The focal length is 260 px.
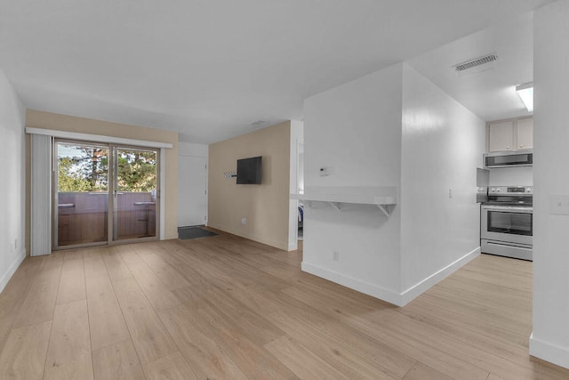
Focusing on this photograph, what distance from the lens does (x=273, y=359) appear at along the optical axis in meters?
1.74

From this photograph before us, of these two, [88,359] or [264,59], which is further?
[264,59]

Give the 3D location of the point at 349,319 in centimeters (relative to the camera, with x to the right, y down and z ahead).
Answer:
(58, 115, 228)

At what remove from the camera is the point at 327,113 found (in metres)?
3.26

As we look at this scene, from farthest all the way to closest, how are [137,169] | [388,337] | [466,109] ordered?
[137,169] → [466,109] → [388,337]

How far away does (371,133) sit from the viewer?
2.78 metres

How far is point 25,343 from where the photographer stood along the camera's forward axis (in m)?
1.85

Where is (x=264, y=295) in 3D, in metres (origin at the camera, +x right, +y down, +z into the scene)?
(-0.21, 1.13, 2.74)

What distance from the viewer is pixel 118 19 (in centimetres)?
194

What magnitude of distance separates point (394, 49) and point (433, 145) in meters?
1.30

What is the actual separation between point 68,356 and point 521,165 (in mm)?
6167

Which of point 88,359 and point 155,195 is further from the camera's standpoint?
point 155,195

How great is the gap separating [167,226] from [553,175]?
575 centimetres

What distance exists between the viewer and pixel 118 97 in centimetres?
356

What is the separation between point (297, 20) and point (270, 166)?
129 inches

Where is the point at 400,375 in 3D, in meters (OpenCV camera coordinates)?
(0.73, 1.16, 1.60)

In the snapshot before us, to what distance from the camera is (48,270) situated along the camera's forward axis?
3406mm

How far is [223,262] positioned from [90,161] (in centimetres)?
318

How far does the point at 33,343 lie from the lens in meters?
1.87

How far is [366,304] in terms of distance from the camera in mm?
2564

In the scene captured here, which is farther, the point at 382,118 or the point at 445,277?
the point at 445,277

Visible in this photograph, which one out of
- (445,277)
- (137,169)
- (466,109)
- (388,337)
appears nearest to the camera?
(388,337)

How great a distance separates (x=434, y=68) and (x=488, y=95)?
1.32 metres
